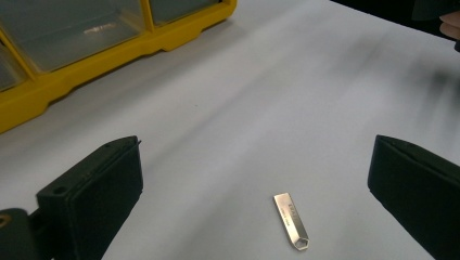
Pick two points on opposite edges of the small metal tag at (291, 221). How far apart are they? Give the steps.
Physical size ≈ 1.2 cm
Edge pixels: (284, 225), (300, 218)
Size in pixels = √((300 - 284)² + (225 - 218)²) = 17 px
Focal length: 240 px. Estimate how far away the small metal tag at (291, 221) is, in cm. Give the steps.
Depth = focal length × physical size / size in pixels = 240 × 1.2 / 17 = 16.9 cm
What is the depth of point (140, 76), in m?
0.249
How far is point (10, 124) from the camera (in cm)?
19.0
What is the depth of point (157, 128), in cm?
20.7
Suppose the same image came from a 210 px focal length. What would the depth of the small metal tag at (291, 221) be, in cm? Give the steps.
Depth = focal length × physical size / size in pixels = 210 × 1.2 / 17 = 14.8 cm
